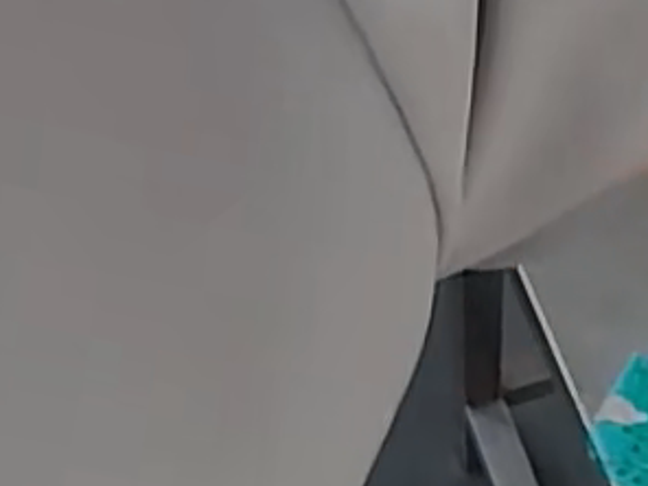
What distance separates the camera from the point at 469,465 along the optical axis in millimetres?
1065

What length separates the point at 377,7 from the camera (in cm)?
18.1

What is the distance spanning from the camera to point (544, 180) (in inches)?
9.17

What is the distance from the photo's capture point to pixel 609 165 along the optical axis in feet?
0.76

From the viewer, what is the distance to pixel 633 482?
0.56 metres

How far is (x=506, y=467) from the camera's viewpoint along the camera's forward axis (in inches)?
37.91

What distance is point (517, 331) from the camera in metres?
0.99
